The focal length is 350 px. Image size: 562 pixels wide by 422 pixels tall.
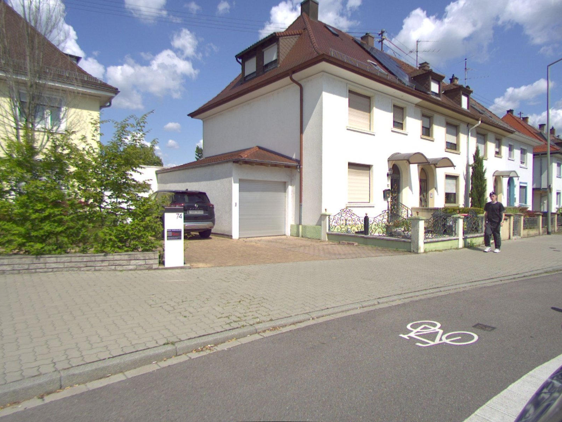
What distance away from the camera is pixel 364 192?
14716 millimetres

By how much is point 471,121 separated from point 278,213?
14082 mm

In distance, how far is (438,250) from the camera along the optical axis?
10215 millimetres

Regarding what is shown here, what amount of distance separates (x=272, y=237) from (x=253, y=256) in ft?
14.2

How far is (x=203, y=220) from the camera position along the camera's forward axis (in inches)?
467

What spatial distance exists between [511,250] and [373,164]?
239 inches

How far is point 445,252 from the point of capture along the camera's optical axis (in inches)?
398

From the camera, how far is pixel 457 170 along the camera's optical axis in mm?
19812

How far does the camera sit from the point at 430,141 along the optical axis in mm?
17838

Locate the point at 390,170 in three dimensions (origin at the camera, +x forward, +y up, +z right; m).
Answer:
(15.54, 1.72, 4.86)

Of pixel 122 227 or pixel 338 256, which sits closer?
pixel 122 227

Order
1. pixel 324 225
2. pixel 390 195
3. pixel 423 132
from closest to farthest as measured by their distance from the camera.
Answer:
pixel 324 225 → pixel 390 195 → pixel 423 132

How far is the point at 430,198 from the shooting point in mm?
18302

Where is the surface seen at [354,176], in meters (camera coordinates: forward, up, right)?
(14.27, 1.38, 3.00)

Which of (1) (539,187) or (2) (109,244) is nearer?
(2) (109,244)

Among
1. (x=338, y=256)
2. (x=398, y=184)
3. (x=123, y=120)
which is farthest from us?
(x=398, y=184)

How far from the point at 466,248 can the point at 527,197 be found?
73.4ft

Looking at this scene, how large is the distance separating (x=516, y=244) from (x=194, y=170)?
12563mm

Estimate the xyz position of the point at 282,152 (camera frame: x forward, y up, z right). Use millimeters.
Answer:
(14549, 2339, 80)

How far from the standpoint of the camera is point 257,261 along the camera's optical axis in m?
8.08

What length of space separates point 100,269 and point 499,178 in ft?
85.5

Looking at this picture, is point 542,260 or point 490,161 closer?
point 542,260

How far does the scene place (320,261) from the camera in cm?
821
